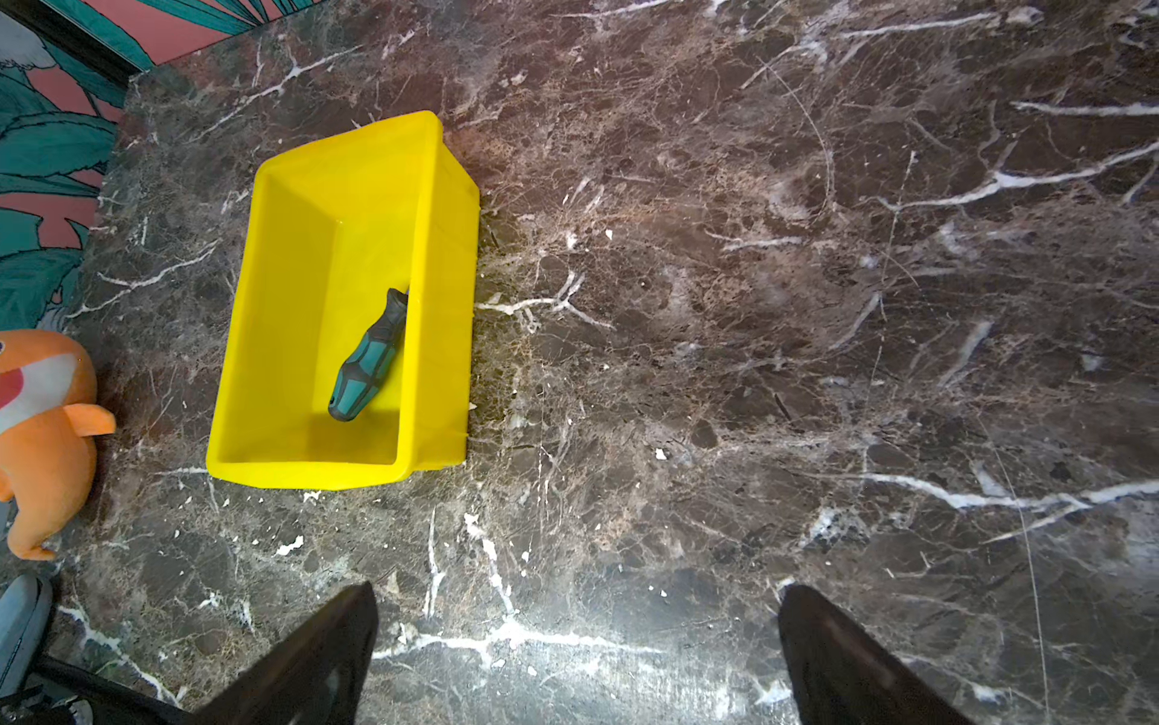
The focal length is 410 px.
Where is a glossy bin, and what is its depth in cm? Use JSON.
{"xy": [364, 212], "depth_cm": 36.6}
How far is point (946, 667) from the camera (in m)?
0.201
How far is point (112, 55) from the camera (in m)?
0.588
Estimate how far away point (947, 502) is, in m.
0.213
